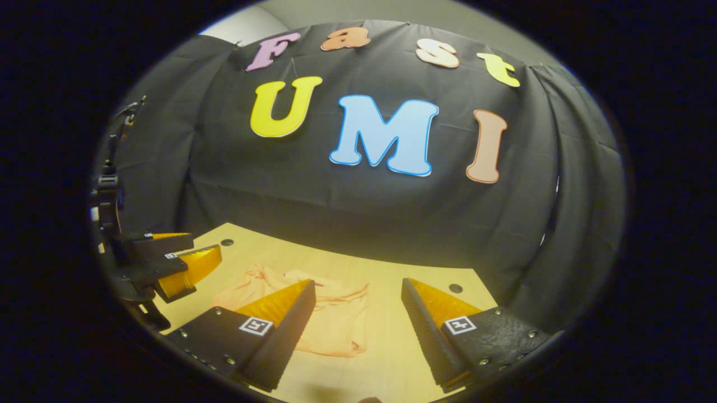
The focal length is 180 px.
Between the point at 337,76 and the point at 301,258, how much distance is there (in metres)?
0.77

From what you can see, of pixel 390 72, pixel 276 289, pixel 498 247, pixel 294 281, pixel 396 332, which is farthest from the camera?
pixel 498 247

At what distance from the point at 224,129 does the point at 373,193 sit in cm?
79.4

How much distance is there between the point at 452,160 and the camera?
52.7 centimetres

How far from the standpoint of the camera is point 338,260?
0.59 meters

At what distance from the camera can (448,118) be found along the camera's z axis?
49.2 centimetres

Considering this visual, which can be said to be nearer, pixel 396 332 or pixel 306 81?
pixel 396 332

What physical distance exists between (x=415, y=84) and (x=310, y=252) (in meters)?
0.79

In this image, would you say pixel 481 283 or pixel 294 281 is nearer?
pixel 294 281

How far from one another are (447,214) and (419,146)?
0.927 feet

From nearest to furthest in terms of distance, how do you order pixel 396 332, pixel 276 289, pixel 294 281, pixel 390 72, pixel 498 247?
pixel 396 332 → pixel 276 289 → pixel 294 281 → pixel 390 72 → pixel 498 247

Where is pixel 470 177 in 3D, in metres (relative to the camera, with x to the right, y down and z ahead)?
(0.386, -0.112, 0.525)

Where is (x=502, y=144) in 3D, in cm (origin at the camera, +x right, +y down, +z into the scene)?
(53.1, -25.8, 46.2)

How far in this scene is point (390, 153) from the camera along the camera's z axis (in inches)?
22.14

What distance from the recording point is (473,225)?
1.859ft

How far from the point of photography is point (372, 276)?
52.5 cm

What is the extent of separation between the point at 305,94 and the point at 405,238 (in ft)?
2.37

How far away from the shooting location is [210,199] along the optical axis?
690mm

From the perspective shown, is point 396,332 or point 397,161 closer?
point 396,332

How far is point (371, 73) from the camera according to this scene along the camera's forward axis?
491mm

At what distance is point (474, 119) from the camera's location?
468 millimetres

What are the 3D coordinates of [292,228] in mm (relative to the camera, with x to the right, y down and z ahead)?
(-265, 101, 668)

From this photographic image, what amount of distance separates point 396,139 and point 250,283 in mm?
668
